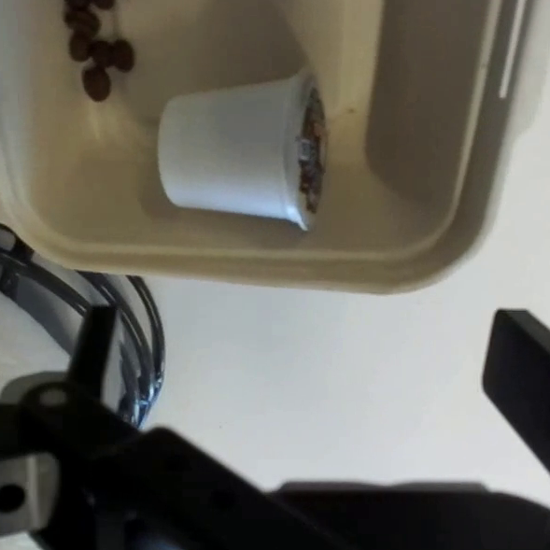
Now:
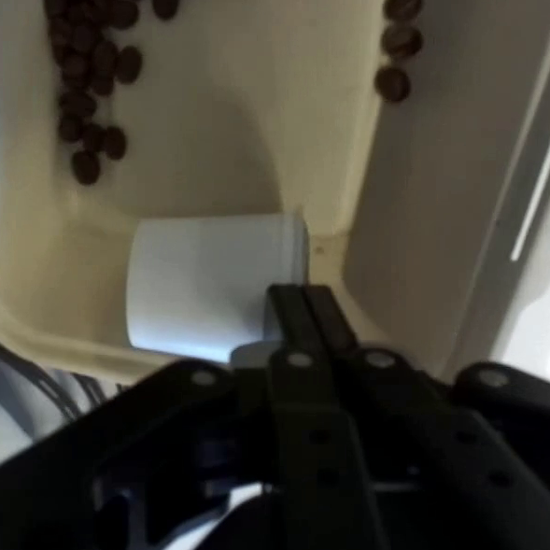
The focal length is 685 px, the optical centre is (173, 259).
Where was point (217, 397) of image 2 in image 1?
on the gripper
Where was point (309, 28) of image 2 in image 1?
out of view
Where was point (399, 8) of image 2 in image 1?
out of view
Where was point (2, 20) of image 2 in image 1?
out of view
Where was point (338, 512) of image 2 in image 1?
on the gripper
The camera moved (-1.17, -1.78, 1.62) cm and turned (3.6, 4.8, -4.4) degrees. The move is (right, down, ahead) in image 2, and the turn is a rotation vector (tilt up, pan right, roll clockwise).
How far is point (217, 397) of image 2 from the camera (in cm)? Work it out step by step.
In image 1: it moves with the camera, so can't triangulate
Depth by eye ≈ 11.7 cm
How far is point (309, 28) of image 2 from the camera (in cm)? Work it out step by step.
In image 1: out of view, so can't triangulate
Depth by eye ≈ 19.8 cm
